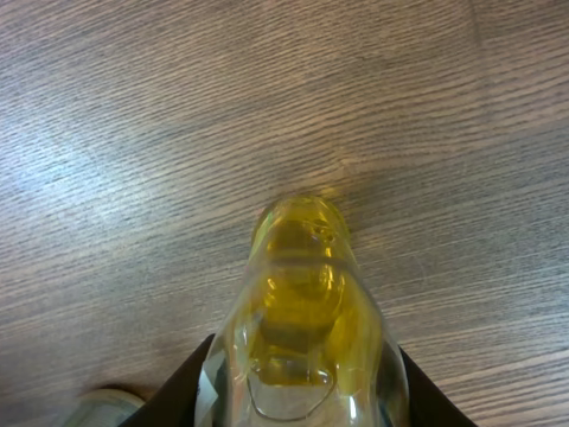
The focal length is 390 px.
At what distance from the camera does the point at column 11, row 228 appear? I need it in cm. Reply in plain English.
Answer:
From the viewpoint of this photo, the point at column 11, row 228 is 22.3 cm away.
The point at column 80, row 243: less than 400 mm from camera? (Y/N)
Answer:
Y
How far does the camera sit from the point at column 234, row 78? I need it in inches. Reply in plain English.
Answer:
From the lens, the point at column 234, row 78 is about 7.5 in away.
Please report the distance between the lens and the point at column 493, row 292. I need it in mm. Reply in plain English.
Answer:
The distance between the lens and the point at column 493, row 292 is 196 mm.
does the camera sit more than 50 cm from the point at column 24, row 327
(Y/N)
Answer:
N
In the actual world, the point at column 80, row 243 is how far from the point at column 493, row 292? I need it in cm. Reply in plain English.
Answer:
The 3D distance between the point at column 80, row 243 and the point at column 493, row 292 comes to 22.7 cm.
